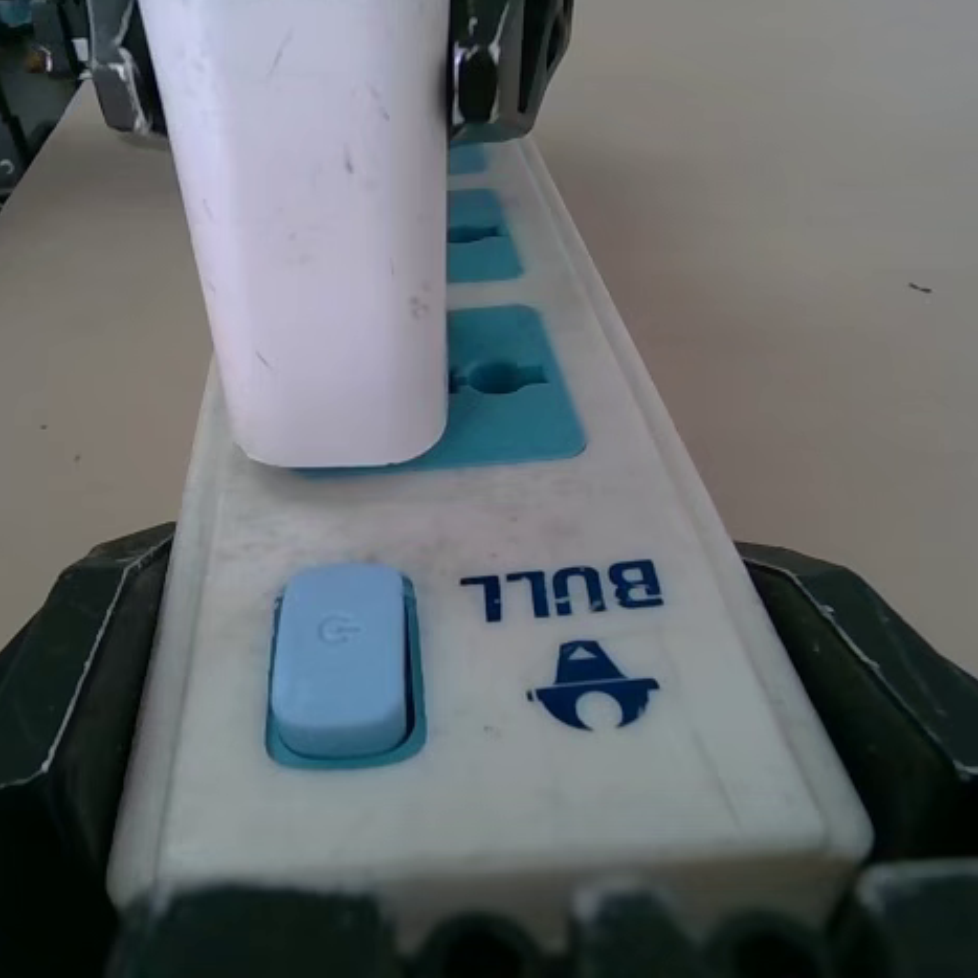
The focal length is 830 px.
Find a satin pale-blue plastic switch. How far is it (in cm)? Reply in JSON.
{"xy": [338, 658], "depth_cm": 6.7}
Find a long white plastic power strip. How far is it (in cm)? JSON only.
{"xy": [715, 801], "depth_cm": 6.1}
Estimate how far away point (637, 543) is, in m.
0.08
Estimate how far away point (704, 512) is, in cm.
8.1
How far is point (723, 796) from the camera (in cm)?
6.1
